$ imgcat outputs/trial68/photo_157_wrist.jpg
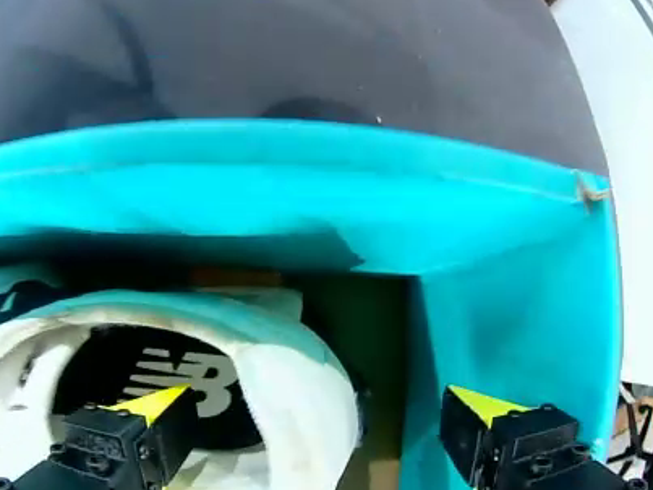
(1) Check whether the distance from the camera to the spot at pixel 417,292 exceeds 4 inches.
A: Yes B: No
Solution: A
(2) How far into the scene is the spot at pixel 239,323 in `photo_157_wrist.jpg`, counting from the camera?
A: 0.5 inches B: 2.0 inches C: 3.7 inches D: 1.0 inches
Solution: C
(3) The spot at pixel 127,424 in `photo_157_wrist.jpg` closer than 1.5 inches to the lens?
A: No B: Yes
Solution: A
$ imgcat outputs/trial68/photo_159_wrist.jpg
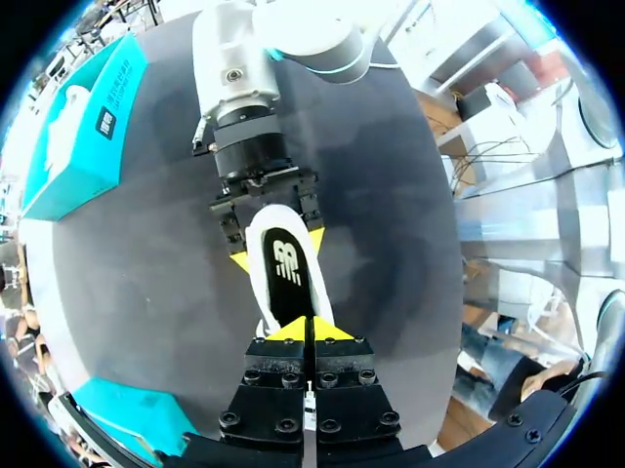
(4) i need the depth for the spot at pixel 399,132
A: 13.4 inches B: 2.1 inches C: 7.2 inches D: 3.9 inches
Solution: A
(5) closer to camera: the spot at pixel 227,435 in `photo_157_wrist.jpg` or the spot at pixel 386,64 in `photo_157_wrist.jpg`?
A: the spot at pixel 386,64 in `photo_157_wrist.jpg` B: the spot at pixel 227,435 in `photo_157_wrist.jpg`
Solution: B
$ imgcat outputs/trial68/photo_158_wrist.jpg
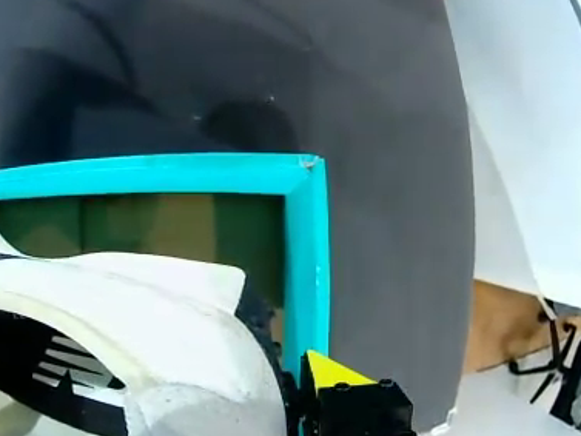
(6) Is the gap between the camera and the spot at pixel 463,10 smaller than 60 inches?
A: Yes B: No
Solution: A
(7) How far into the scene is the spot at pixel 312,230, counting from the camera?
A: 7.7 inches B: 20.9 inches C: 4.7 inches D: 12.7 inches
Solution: A
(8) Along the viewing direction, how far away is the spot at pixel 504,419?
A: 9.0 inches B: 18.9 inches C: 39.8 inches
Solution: C
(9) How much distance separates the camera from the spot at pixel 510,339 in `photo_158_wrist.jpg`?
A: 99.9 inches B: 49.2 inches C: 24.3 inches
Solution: B
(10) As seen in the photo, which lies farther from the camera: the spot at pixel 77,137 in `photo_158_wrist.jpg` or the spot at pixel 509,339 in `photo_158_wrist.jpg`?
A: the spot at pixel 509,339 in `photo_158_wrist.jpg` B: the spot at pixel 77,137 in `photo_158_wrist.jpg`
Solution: A
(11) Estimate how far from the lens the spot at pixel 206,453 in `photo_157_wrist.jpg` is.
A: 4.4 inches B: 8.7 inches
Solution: A
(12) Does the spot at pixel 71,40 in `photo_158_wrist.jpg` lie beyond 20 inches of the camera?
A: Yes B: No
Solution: B
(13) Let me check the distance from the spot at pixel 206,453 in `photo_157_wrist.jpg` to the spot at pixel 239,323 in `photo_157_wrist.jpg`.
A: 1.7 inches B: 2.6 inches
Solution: B
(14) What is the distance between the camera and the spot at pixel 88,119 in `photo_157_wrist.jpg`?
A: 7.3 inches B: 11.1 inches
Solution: A
